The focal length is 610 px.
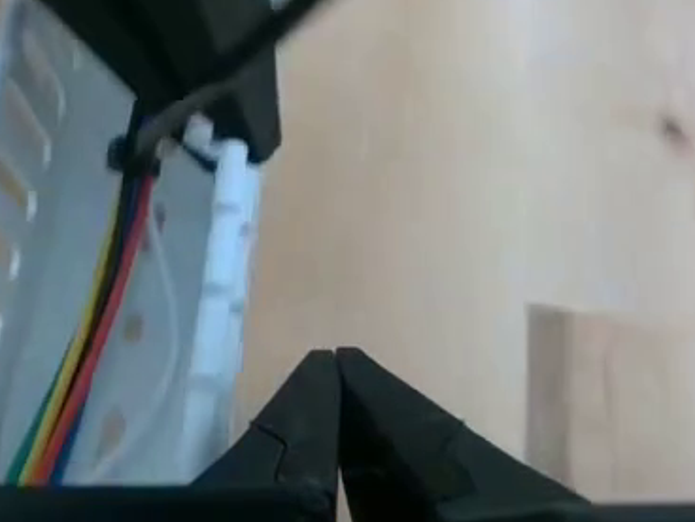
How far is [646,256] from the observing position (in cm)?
16.0

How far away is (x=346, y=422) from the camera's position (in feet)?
0.28

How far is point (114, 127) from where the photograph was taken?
0.15 m

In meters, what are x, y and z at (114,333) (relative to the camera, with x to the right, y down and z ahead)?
(-0.053, 0.017, 0.134)

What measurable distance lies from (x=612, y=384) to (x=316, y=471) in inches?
4.07

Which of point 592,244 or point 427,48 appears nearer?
point 592,244

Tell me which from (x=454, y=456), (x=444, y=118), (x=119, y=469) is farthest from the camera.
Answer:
(x=444, y=118)

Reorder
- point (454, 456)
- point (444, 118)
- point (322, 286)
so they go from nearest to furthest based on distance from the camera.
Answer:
point (454, 456), point (322, 286), point (444, 118)

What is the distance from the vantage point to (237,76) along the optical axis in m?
0.12

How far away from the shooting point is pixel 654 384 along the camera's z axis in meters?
0.15

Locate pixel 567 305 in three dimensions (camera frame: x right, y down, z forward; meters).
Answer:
(0.052, 0.011, 0.152)

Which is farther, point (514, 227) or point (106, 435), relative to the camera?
point (514, 227)

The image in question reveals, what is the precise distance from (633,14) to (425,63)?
6.9 cm

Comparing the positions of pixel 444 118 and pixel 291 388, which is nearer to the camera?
pixel 291 388

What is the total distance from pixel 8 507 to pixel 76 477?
0.10m

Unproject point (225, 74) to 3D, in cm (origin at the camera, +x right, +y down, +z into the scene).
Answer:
(-2.5, -3.7, 12.0)

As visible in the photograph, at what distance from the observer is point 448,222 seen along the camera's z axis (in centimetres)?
15.8

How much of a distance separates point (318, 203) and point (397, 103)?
1.55 inches

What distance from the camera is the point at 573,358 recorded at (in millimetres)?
146

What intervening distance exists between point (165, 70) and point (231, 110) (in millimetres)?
15

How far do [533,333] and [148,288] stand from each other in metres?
0.09

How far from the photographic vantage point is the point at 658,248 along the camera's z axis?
162 mm

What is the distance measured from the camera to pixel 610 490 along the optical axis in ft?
0.44
